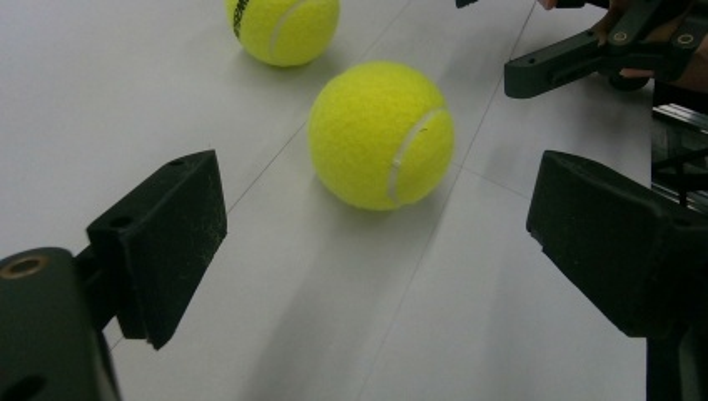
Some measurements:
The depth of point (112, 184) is 17.4 cm.
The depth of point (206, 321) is 14.7 cm.
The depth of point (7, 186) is 16.6 cm.
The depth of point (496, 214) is 19.6 cm.
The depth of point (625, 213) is 7.0 cm.
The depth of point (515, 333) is 16.2 cm.
